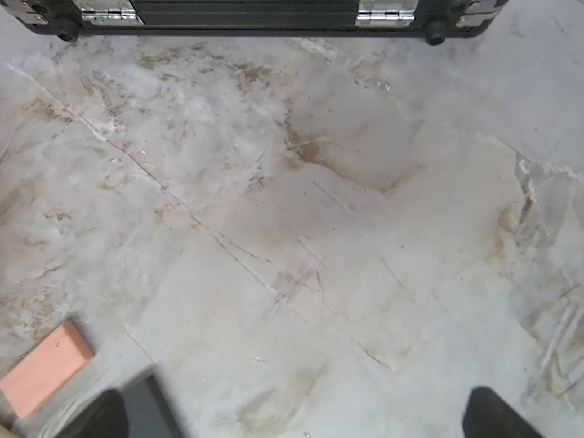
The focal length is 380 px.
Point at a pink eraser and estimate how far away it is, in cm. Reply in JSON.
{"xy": [59, 356], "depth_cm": 21.1}
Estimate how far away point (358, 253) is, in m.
0.226
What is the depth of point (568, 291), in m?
0.219
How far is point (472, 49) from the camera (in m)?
0.246
